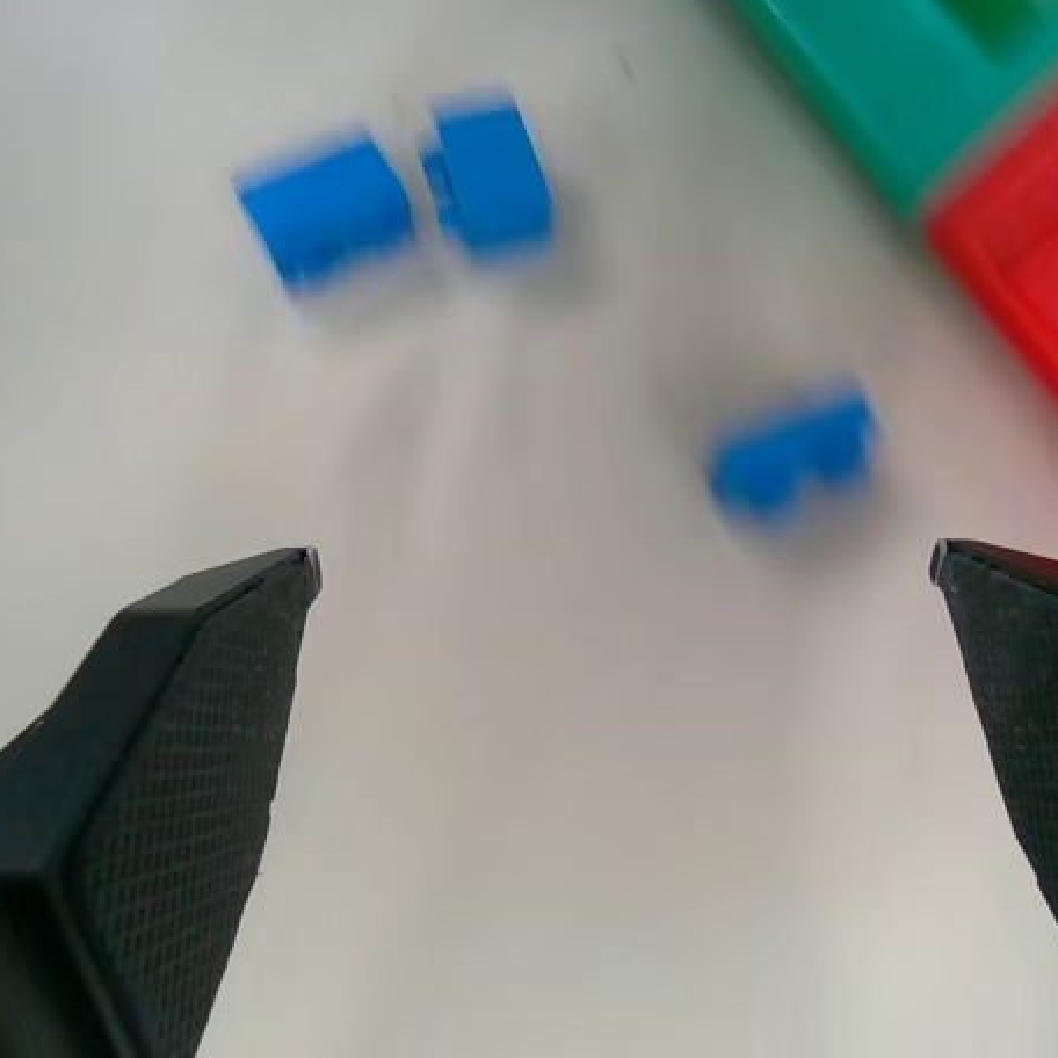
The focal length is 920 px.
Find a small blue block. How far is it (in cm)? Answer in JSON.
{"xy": [330, 209], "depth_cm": 20.0}
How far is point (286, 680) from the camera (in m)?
0.094
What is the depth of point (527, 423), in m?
0.201
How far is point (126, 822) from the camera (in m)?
0.060
